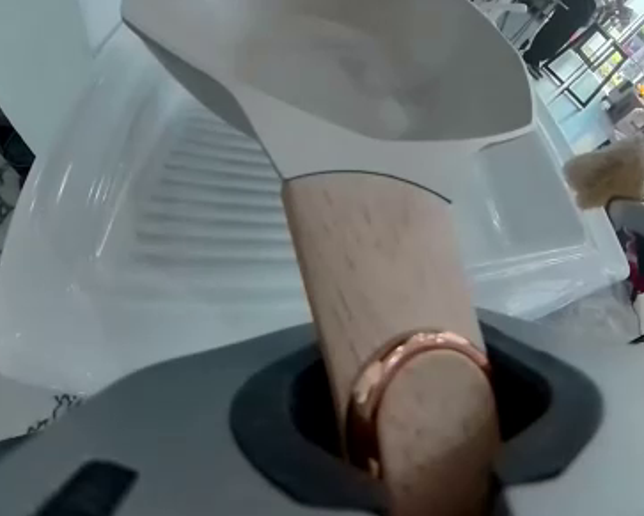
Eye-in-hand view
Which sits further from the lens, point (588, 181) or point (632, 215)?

point (588, 181)

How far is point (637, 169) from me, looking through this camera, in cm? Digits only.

12.0

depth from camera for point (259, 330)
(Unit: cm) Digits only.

20.0

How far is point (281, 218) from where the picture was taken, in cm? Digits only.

24.1

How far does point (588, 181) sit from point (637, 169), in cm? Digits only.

5.1

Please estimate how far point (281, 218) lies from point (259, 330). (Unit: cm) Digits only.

9.3

